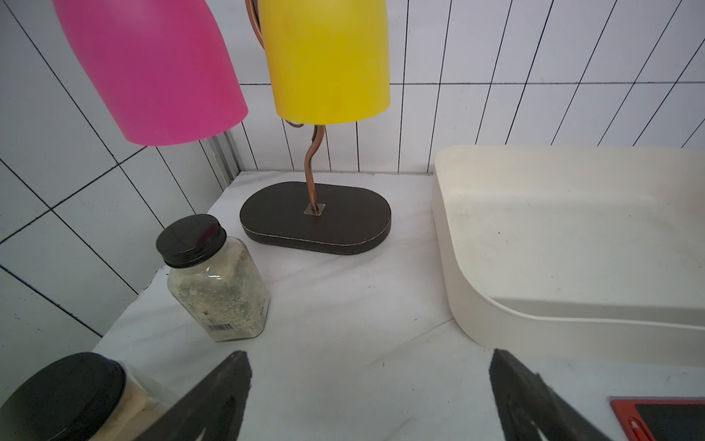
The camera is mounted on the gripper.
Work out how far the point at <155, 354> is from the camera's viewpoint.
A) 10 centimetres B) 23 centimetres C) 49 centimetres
B
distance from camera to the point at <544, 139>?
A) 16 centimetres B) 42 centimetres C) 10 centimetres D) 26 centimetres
B
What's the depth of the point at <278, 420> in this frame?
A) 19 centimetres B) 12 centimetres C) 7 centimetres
A
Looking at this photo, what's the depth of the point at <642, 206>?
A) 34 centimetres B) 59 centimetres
A
